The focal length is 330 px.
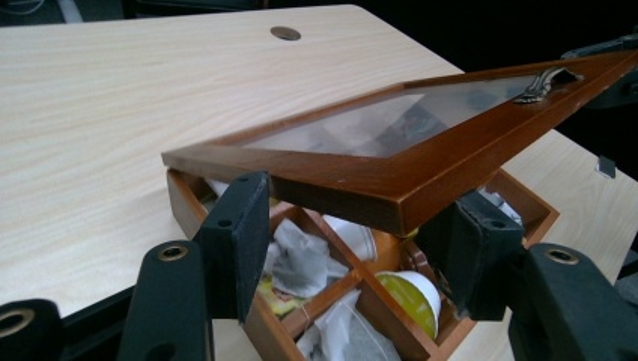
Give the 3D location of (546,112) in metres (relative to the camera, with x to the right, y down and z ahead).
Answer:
(0.088, -0.027, 0.125)

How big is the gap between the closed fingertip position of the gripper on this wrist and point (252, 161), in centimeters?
5.8

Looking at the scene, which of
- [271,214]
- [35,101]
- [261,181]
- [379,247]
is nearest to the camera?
[261,181]

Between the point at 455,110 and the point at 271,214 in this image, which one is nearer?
the point at 455,110

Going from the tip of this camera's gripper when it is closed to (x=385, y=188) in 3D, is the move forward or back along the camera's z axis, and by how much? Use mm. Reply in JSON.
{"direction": "back", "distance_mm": 33}

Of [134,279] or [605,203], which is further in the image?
[605,203]

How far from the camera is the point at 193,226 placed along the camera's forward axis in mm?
215

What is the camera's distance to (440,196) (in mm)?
82

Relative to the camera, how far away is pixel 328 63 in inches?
18.98

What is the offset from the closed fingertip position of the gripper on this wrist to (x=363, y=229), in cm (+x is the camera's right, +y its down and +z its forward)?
(2.1, 2.6, 11.3)

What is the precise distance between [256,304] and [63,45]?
38.9cm

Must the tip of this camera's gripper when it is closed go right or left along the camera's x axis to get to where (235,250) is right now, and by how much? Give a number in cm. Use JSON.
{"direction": "left", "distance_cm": 2.8}

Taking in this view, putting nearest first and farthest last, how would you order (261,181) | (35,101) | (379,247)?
1. (261,181)
2. (379,247)
3. (35,101)

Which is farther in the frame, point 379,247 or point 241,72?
point 241,72

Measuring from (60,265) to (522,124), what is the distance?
0.267 m

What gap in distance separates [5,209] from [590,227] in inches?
21.22

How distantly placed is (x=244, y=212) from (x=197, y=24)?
1.598ft

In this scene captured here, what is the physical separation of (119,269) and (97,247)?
0.025 meters

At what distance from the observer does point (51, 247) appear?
0.217 m

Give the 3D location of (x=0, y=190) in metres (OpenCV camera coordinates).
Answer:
(-0.231, 0.007, 0.235)

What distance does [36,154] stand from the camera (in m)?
0.262

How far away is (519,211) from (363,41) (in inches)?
15.54

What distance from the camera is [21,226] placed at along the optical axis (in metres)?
0.221

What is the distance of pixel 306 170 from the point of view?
109 millimetres

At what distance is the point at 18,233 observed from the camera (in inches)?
8.57

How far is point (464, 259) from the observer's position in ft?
0.255

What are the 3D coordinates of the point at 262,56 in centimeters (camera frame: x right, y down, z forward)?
(-7.8, -17.2, 45.1)
